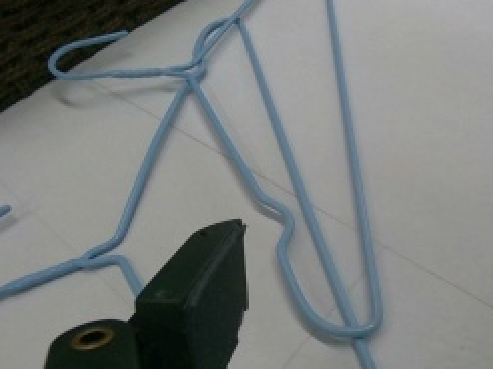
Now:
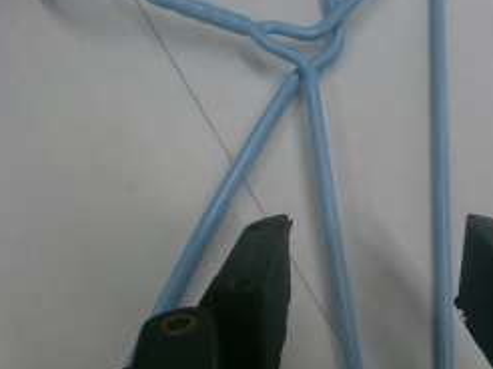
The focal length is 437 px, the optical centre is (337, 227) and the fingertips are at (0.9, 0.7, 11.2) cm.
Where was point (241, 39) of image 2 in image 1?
[159, 81]
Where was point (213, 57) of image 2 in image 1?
[148, 92]
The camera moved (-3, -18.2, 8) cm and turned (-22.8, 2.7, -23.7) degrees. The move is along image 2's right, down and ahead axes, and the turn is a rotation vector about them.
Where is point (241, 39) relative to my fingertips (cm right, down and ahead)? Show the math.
Match in image 1: (159, 81)
Lens distortion: small
Without the rotation = (159, 81) rotated by (22.8, -2.7, 23.7) degrees = (218, -253)
Disparity in y = -253 - 39 = -292 px
Pixels from centre = -253 - 227 = -480 px
Depth = (focal length · move down - pixels from centre · move ahead) / disparity = (437 · (-18.2) - (-480) · 8) / (-292) = (-7953.4 - (-3840)) / (-292) = -4113.4 / (-292) = 14.1 cm
Right of the camera = (x - centre x) · depth / focal length = (241 - 337) · 14.1 / 437 = -3.1 cm
Down from the camera = (y - centre y) · depth / focal length = (39 - 227) · 14.1 / 437 = -6.1 cm
Offset = (right, down, depth) - fingertips = (-3.1, -6.1, 14.1) - (0.9, 0.7, 11.2) = (-4.0, -6.8, 2.9) cm
Would the fingertips close on that exact spot? no
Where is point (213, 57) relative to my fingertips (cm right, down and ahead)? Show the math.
Match in image 1: (148, 92)
Lens distortion: small
Without the rotation = (148, 92) rotated by (22.8, -2.7, 23.7) degrees = (200, -242)
Disparity in y = -242 - 57 = -299 px
Pixels from centre = -242 - 227 = -469 px
Depth = (focal length · move down - pixels from centre · move ahead) / disparity = (437 · (-18.2) - (-469) · 8) / (-299) = (-7953.4 - (-3752)) / (-299) = -4201.4 / (-299) = 14.1 cm
Right of the camera = (x - centre x) · depth / focal length = (213 - 337) · 14.1 / 437 = -4.0 cm
Down from the camera = (y - centre y) · depth / focal length = (57 - 227) · 14.1 / 437 = -5.5 cm
Offset = (right, down, depth) - fingertips = (-4.0, -5.5, 14.1) - (0.9, 0.7, 11.2) = (-4.9, -6.2, 2.9) cm
Would the fingertips close on that exact spot? no
